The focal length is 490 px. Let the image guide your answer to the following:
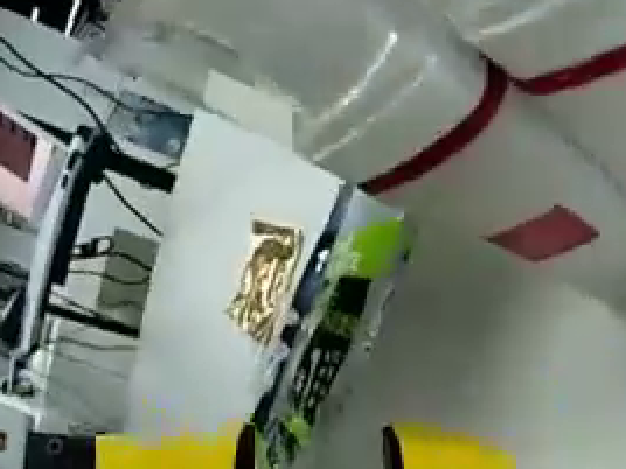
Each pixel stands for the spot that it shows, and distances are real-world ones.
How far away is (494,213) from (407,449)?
52mm

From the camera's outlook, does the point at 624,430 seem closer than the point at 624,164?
No

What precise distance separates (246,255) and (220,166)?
14.4 centimetres

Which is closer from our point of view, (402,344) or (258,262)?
(402,344)

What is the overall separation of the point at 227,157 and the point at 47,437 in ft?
1.085

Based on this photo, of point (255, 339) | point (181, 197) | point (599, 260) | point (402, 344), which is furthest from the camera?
point (181, 197)

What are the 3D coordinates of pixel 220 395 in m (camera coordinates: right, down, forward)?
(-0.056, 0.098, 0.285)

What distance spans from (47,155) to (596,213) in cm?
62.7

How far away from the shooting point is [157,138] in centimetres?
380.1

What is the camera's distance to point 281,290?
0.845 ft

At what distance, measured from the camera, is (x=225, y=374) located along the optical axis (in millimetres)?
288

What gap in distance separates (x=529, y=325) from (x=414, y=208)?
0.078 m

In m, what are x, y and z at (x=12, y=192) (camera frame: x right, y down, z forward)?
(-0.487, -0.062, 0.695)

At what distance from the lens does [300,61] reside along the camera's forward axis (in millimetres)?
52

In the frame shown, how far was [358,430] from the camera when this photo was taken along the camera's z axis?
0.174 meters

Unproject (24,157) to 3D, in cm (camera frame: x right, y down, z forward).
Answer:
(-39.1, -10.0, 58.3)

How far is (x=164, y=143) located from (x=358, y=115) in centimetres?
401.8

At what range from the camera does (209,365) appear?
31.3cm

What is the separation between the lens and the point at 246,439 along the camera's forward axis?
9.9 cm

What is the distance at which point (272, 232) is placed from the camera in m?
0.292

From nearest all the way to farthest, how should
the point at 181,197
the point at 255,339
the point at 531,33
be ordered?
the point at 531,33
the point at 255,339
the point at 181,197

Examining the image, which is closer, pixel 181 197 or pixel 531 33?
pixel 531 33

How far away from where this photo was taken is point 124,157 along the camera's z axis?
28.47 inches
